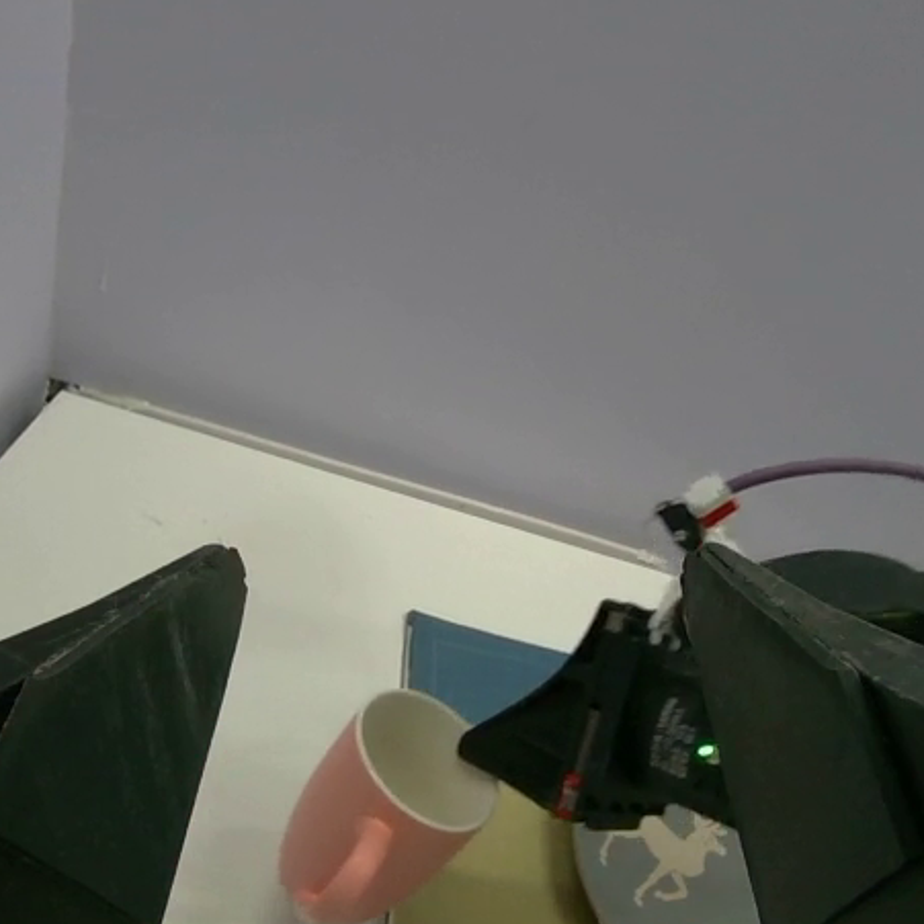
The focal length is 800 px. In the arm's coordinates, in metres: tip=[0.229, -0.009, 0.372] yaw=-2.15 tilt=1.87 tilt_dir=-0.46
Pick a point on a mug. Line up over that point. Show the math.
Mug: pixel (392, 806)
Going straight down, the gripper lands: below the image
Error right in the image ≈ 0.039 m
Error up in the image ≈ 0.097 m
Image right, in the arm's axes = (cos(yaw), sin(yaw)) = (cos(-2.15), sin(-2.15)) = (-0.547, -0.837)
Image up, in the arm's axes = (-sin(yaw), cos(yaw)) = (0.837, -0.547)
Move = error right × image right + error up × image up = 0.039 × (-0.547, -0.837) + 0.097 × (0.837, -0.547) = (0.060, -0.086) m
Goal = tip + move = (0.229, -0.009) + (0.060, -0.086) = (0.289, -0.095) m
Distance to move = √(0.060² + (-0.086)²) = 0.105 m
Lined up already (within 0.02 m)? 0.105 ≥ 0.02, so no
